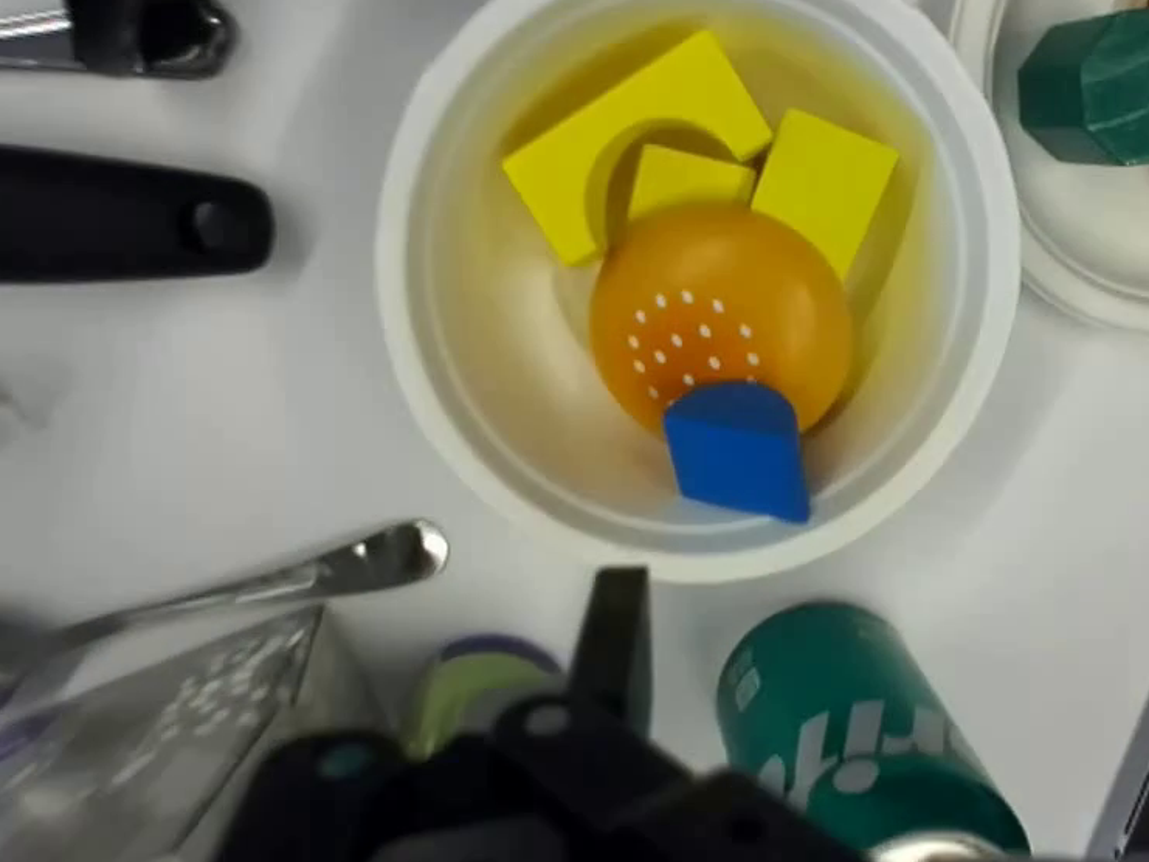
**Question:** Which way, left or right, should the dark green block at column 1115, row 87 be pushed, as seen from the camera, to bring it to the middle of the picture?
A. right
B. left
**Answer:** B. left

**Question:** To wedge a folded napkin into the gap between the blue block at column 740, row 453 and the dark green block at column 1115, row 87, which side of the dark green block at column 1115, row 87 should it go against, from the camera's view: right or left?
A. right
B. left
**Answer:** B. left

